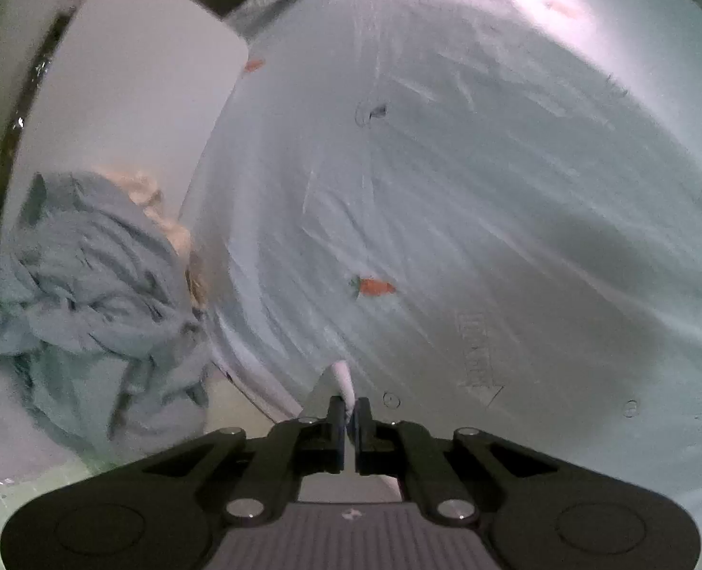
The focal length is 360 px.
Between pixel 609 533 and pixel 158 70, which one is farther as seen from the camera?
pixel 158 70

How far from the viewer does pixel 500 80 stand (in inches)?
14.43

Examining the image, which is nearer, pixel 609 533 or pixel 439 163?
pixel 609 533

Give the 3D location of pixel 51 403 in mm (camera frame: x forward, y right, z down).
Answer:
(280, -341, 125)

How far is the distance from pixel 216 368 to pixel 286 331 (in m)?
0.164

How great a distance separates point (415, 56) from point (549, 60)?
18.6 centimetres

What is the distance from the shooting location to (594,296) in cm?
35.4

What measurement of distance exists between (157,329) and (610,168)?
1.776 ft

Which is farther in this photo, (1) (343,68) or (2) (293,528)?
(1) (343,68)

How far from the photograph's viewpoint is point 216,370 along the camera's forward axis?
601mm

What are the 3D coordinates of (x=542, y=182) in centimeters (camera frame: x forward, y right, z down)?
(36.7, 22.5, -12.5)

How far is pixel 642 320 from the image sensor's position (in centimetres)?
32.6

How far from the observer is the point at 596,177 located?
0.329 m

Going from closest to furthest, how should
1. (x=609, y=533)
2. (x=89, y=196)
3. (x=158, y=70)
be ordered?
(x=609, y=533)
(x=89, y=196)
(x=158, y=70)

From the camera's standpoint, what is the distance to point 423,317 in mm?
481

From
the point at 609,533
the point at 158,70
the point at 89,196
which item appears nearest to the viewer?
the point at 609,533

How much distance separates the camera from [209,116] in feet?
1.996

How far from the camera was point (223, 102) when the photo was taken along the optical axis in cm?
61.5

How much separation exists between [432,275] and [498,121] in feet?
0.732

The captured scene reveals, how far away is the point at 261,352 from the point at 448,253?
349mm

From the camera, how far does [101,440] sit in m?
0.288

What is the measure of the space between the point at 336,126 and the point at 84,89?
411 mm

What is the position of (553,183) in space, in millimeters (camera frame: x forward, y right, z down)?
(360, 237, -124)
